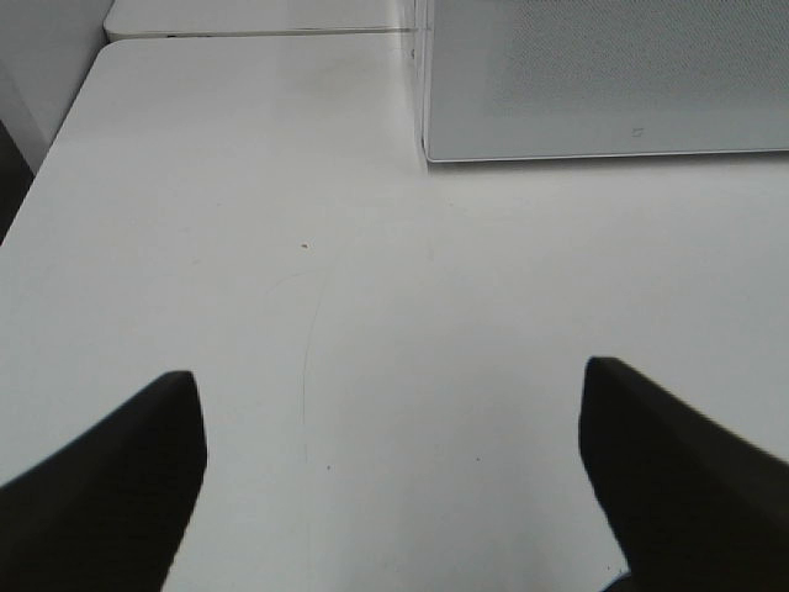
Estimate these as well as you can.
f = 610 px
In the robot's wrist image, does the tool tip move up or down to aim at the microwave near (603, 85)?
up
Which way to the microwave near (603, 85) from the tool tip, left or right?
right
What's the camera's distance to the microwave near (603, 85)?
around 475 mm
